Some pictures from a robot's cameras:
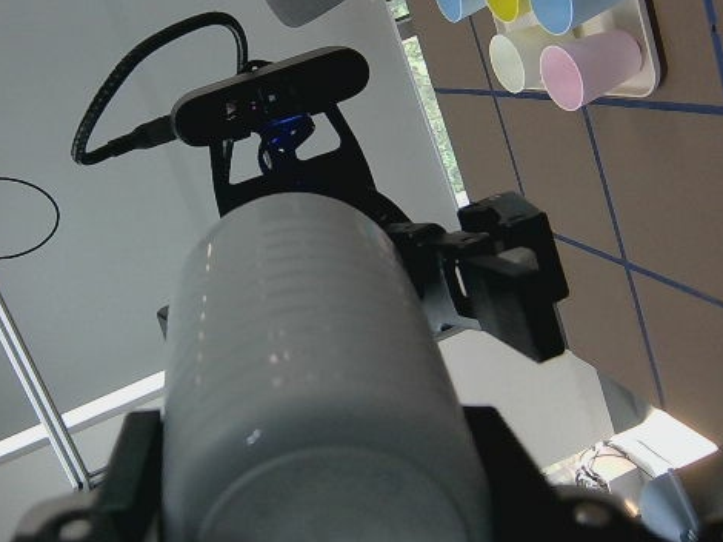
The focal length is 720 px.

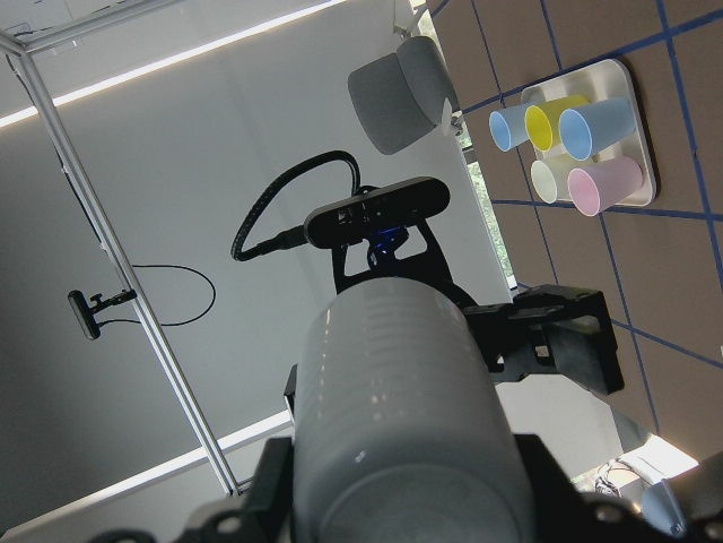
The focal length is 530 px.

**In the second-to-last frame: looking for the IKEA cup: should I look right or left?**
right

